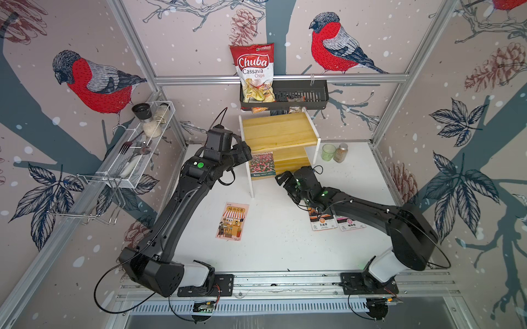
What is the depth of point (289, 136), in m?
0.790
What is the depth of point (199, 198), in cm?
47.3
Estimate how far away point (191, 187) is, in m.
0.463
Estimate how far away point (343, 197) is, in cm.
59.9
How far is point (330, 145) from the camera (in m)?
1.116
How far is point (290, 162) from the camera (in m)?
0.932
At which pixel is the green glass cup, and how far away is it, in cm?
(328, 150), 113.9 cm
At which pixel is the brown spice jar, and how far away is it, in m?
(340, 153), 1.073 m
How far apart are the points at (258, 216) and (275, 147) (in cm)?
36.3
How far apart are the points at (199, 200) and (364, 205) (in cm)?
43.0
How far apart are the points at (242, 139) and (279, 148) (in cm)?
14.1
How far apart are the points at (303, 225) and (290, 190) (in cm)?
23.0
